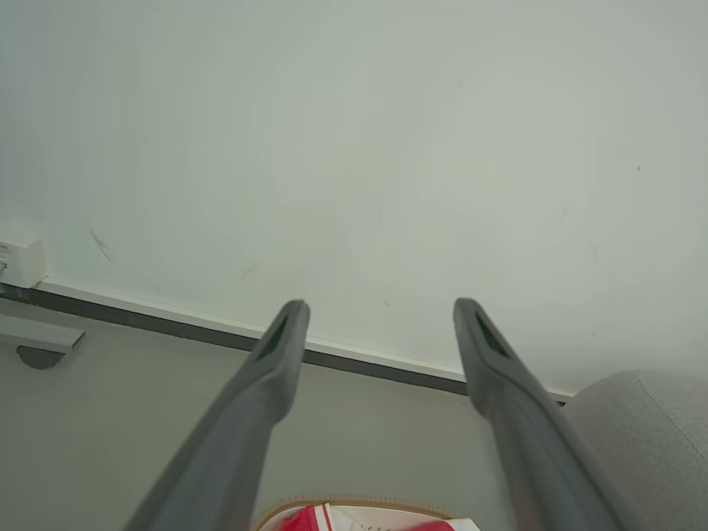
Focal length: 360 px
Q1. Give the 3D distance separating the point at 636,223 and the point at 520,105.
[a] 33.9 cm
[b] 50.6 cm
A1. [a]

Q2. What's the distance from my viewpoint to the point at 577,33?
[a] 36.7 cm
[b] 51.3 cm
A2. [b]

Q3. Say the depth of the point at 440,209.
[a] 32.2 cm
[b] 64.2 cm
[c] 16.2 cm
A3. [b]

